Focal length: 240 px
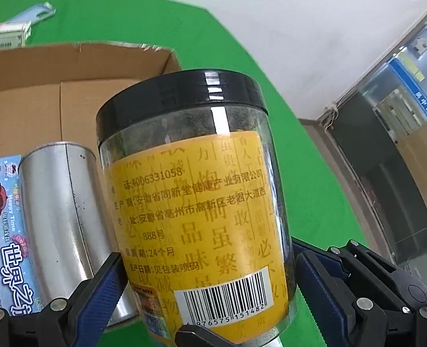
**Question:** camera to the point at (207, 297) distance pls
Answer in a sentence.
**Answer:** The depth of the point at (207, 297) is 0.090m.

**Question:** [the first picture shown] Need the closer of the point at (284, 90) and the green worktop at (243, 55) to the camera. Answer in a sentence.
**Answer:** Between the green worktop at (243, 55) and the point at (284, 90), the nearer to the camera turns out to be the green worktop at (243, 55).

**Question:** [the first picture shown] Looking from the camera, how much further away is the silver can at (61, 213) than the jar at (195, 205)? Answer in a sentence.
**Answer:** Subtracting the depth of the jar at (195, 205) from that of the silver can at (61, 213) gives 0.100m.

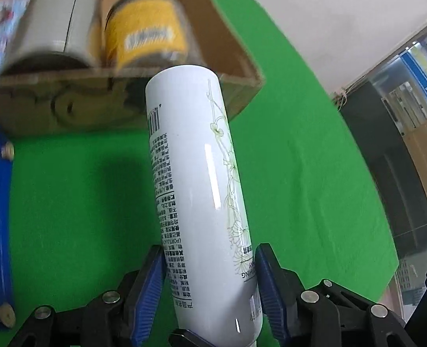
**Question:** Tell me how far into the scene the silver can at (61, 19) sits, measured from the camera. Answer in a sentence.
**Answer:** The silver can at (61, 19) is at a depth of 0.121m.

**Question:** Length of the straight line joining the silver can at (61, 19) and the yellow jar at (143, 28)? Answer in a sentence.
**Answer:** The silver can at (61, 19) and the yellow jar at (143, 28) are 0.067m apart.

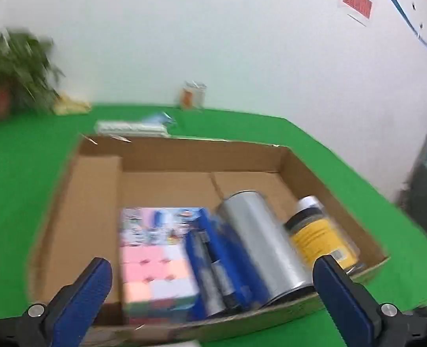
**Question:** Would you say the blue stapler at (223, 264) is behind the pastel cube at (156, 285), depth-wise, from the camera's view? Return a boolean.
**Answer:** true

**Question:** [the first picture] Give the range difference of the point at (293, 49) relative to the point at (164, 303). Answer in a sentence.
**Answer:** Compared with the point at (164, 303), the point at (293, 49) is farther from the lens by 1.270m.

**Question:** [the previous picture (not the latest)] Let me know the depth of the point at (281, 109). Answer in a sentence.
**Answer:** The camera sees the point at (281, 109) at a depth of 0.370m.

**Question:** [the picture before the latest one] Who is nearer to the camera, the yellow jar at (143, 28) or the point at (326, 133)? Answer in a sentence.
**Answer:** Comparing the yellow jar at (143, 28) and the point at (326, 133), the smaller distance from the camera belongs to the yellow jar at (143, 28).

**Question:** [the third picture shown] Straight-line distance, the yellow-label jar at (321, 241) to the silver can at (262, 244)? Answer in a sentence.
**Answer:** Measured point to point, the yellow-label jar at (321, 241) and the silver can at (262, 244) are 0.103m apart.

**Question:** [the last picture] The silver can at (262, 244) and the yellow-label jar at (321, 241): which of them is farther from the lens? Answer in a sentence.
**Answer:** Of the silver can at (262, 244) and the yellow-label jar at (321, 241), the camera is farther from the yellow-label jar.

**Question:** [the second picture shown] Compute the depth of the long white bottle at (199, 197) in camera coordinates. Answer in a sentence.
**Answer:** Looking through the camera, the long white bottle at (199, 197) is about 0.105m away.

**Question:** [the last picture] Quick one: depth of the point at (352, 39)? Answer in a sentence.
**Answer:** From the look of it, the point at (352, 39) is 1.062m from the camera.

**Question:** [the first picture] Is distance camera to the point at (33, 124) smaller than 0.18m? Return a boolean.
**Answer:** false

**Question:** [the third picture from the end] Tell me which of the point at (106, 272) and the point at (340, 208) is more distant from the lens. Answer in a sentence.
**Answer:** Comparing the point at (340, 208) and the point at (106, 272), the more distant object is the point at (340, 208).

